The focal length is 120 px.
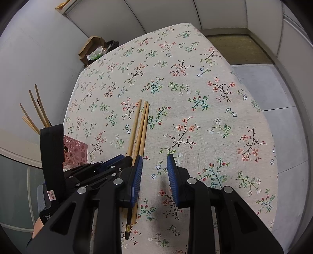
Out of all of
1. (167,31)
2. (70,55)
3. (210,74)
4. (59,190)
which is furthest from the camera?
(70,55)

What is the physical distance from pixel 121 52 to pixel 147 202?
1.547ft

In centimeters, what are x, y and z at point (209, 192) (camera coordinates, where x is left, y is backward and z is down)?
(-3.8, -6.7, 4.2)

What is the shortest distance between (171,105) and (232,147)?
13.2cm

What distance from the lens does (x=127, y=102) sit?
0.28 metres

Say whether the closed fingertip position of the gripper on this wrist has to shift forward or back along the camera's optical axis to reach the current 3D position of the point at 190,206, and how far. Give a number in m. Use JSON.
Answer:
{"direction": "back", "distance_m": 0.066}

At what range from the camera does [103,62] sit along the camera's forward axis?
417mm

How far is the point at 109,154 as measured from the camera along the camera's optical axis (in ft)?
0.81

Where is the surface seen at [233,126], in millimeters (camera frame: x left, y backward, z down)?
(-127, -163, -4)

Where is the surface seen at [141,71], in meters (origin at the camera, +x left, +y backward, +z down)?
(0.034, -0.292, -0.151)

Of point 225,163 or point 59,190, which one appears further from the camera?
point 225,163

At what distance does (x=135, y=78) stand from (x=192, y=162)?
0.24m

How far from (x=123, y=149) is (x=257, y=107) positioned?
10.64 inches

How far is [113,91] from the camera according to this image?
31.4cm

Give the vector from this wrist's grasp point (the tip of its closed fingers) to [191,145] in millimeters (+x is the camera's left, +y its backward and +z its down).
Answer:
(-58, -56, -11)

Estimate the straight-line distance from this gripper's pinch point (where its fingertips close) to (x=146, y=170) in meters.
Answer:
0.08

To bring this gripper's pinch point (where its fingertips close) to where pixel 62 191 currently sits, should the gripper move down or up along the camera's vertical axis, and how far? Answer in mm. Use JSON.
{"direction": "down", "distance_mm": 28}

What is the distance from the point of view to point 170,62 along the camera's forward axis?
0.26 m

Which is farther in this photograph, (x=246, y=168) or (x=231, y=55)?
(x=231, y=55)

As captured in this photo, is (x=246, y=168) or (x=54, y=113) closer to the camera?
(x=246, y=168)

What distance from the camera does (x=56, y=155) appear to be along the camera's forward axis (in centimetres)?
8.9

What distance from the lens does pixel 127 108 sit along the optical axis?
0.882 feet

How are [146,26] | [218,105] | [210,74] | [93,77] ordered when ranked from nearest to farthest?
[218,105] < [210,74] < [93,77] < [146,26]

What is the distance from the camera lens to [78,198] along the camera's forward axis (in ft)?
0.18

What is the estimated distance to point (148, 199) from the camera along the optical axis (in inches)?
7.10

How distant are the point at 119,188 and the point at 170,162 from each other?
0.177ft

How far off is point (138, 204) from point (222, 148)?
169 millimetres
